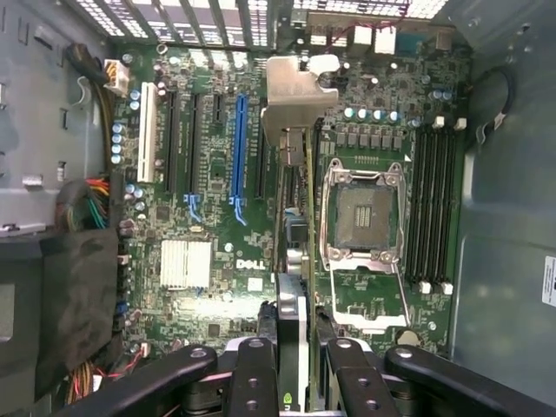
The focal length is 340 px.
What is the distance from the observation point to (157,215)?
1.021 feet

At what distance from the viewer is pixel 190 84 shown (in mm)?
307

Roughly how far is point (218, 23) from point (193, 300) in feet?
0.776

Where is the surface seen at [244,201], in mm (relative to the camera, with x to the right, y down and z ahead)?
(-30, -10, 312)

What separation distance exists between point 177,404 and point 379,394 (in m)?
0.052

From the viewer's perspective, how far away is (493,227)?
0.890ft

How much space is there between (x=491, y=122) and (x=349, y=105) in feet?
0.387

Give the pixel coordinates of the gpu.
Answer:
(300,218)

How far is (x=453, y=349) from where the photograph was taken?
31.7 cm

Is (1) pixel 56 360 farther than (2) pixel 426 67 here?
No

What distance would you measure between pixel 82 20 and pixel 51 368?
0.825ft

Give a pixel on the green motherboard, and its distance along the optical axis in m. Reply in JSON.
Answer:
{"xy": [201, 304], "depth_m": 0.316}

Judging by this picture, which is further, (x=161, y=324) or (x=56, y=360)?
(x=161, y=324)

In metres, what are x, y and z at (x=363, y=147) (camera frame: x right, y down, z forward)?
(0.079, -0.059, 0.312)

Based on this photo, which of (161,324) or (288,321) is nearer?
(288,321)

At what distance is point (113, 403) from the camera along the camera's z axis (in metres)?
0.074

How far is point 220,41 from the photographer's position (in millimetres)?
293

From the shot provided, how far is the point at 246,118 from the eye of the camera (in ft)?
1.007

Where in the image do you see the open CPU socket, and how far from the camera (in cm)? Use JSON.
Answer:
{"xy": [364, 213], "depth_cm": 31.4}

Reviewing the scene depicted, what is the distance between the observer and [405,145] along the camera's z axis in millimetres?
313
